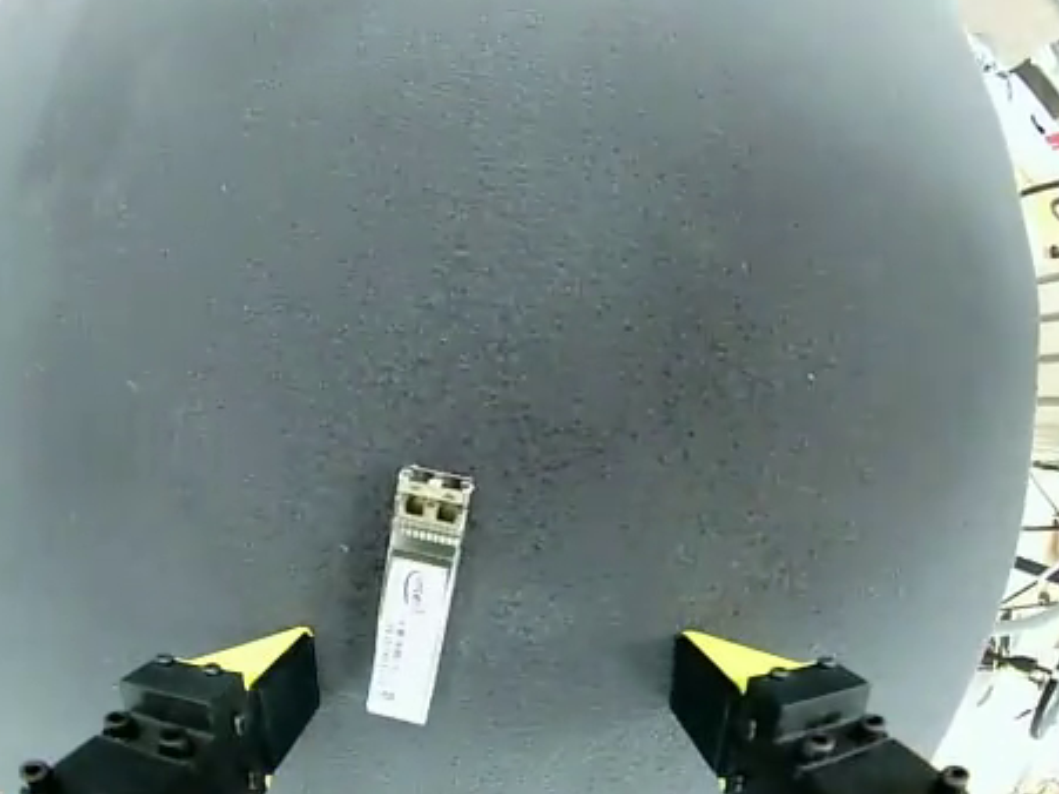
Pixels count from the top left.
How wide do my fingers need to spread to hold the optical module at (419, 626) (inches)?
Approximately 0.5 inches.
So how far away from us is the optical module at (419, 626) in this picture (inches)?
Approximately 3.6 inches.
